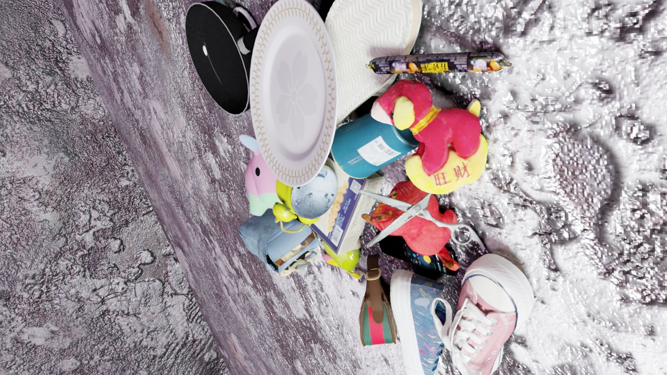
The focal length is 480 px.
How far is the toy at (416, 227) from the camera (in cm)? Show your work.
Edge pixels: (366, 214), (456, 269)
True size across the view ~ 13.6 cm
Size in pixels = sqrt((456 - 366)**2 + (269 - 214)**2) = 105 px
Distance from the camera = focal length * true size / size in pixels = 480 * 13.6 / 105 = 62.2 cm
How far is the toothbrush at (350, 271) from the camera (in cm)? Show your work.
Edge pixels: (322, 254), (362, 275)
True size across the view ~ 8.7 cm
Size in pixels = sqrt((362 - 322)**2 + (275 - 254)**2) = 45 px
Distance from the camera = focal length * true size / size in pixels = 480 * 8.7 / 45 = 92.8 cm
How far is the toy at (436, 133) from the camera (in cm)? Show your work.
Edge pixels: (370, 113), (479, 113)
True size across the view ~ 11.5 cm
Size in pixels = 479 - 370 = 109 px
Distance from the camera = focal length * true size / size in pixels = 480 * 11.5 / 109 = 50.6 cm
